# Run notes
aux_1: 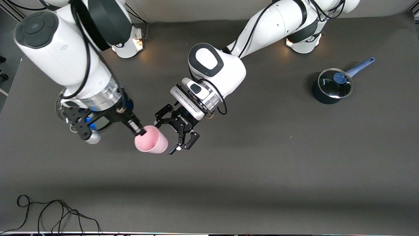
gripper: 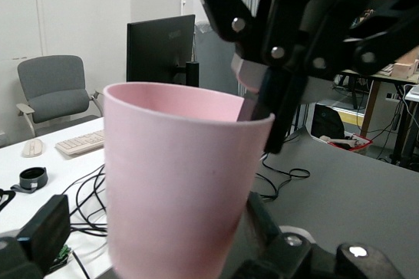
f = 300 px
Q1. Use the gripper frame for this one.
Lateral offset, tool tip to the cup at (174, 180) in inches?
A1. right by 0.4 in

